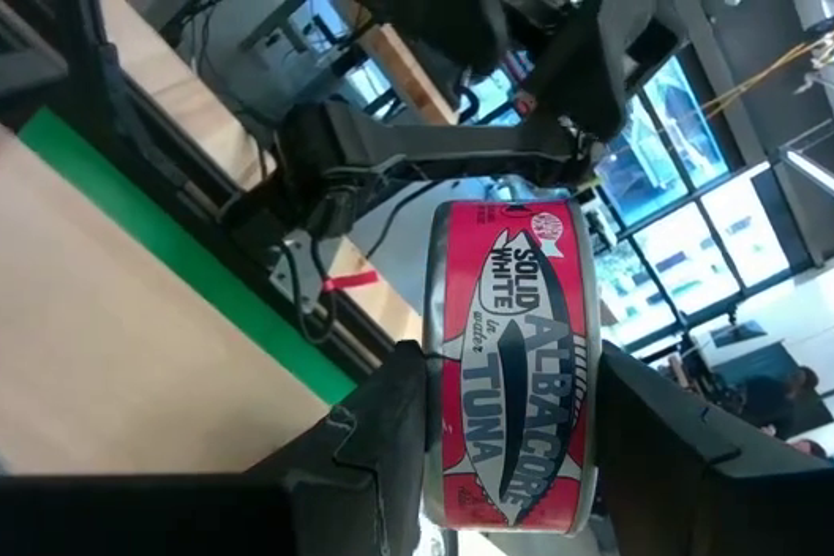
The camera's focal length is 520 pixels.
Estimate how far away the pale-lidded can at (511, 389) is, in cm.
10.7
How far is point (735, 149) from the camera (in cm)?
407.3
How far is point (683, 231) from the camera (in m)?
4.344
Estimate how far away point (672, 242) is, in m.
4.382
